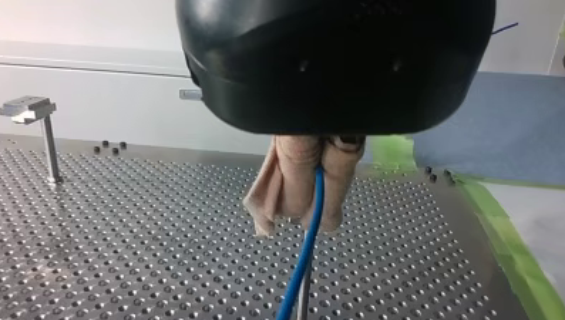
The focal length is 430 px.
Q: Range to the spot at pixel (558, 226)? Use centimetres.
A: 55.0 cm
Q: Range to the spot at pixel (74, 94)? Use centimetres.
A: 119.1 cm
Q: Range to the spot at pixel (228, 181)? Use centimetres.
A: 61.3 cm
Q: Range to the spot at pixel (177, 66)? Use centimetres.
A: 118.9 cm
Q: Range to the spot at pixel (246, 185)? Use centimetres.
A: 60.3 cm
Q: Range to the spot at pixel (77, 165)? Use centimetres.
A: 63.3 cm
